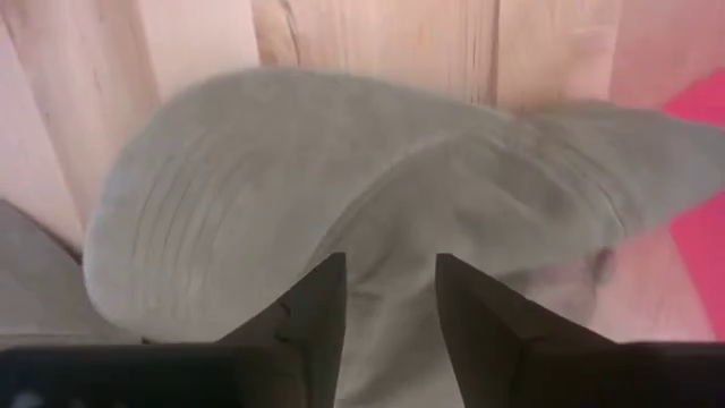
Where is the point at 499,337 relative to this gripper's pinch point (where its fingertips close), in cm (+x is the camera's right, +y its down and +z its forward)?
(1.5, 0.6, -4.1)

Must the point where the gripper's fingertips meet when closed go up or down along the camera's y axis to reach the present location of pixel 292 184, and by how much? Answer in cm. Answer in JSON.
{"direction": "up", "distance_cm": 2.7}

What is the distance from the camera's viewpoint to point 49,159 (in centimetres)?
15.5

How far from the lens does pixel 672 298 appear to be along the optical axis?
180 millimetres

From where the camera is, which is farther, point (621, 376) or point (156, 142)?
point (156, 142)

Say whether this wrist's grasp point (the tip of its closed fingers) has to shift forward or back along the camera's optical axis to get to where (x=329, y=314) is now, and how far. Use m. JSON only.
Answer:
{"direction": "back", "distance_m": 0.037}

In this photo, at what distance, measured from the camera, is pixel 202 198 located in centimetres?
14.0

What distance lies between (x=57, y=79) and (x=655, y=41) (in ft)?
0.788

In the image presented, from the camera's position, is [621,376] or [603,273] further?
[603,273]

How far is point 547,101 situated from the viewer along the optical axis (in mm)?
153

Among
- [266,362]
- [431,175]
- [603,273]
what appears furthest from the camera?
[603,273]

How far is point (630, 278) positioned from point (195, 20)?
22.3 centimetres

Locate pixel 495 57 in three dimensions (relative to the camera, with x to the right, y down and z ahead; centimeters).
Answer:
(5.4, -6.0, 14.7)

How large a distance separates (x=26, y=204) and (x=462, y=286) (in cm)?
19.0

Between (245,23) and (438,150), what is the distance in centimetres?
8.9

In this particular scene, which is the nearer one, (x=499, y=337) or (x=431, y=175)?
(x=499, y=337)

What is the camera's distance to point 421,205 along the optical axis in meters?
0.139

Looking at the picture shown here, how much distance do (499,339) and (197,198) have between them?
0.384 feet

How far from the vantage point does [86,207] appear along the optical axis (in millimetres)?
163

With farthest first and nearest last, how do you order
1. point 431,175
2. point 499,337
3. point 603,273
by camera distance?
point 603,273 → point 431,175 → point 499,337

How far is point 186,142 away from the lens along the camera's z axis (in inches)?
5.52

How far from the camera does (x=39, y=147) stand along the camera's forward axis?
0.504 ft

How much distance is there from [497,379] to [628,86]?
0.145 meters

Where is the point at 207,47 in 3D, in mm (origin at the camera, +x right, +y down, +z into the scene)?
(-60, -62, 143)

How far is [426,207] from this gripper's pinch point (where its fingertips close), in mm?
37

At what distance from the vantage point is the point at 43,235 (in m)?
0.165

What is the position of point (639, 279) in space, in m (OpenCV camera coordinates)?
(0.135, 0.035, 0.176)
